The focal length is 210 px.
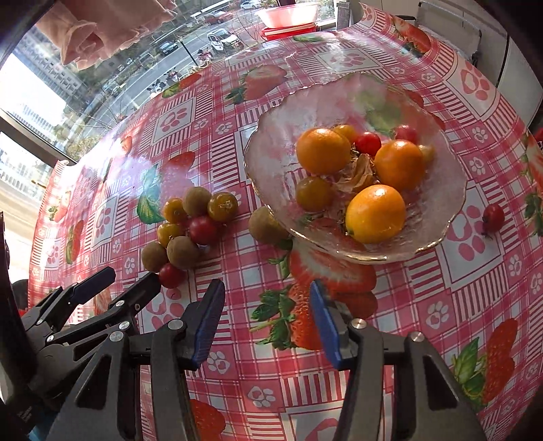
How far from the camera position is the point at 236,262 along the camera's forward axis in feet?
0.49

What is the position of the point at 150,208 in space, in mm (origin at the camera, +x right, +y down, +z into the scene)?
(-123, -25, 197)

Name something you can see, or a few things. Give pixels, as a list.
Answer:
- glass bowl (271, 163)

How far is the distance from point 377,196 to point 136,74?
4699mm

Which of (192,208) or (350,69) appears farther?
(350,69)

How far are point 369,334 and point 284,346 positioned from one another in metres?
0.07

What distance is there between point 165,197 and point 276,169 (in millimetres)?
127

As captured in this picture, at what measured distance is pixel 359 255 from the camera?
8.2cm

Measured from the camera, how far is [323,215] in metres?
0.14

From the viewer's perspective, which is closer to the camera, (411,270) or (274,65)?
(411,270)

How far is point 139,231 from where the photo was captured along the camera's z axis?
0.635ft

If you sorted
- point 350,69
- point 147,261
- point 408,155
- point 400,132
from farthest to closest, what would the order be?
point 350,69, point 147,261, point 400,132, point 408,155

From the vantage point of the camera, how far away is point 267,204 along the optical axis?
0.321ft

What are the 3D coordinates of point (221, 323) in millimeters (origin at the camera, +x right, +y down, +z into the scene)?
(-32, 66, 138)

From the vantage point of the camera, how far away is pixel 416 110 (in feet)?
0.31

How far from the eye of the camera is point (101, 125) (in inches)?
114.29

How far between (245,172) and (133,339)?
0.15 meters

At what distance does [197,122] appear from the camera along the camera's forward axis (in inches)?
8.69
